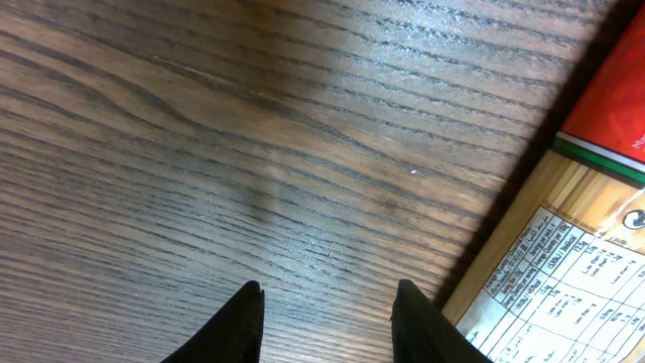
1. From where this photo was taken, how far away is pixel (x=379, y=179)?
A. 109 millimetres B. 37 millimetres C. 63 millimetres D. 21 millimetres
A. 109 millimetres
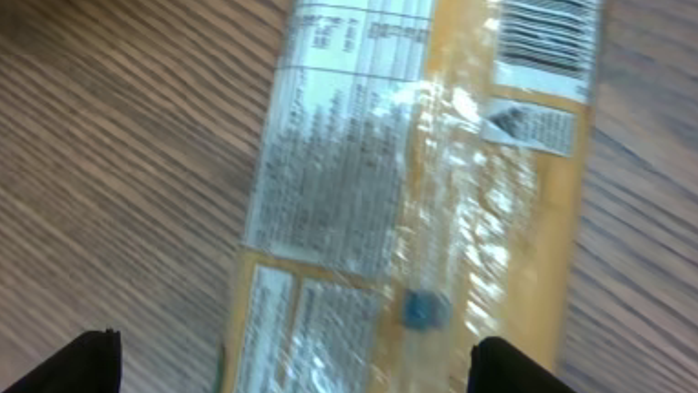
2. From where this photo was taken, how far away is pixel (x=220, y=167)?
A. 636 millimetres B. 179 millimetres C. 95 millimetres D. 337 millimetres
B. 179 millimetres
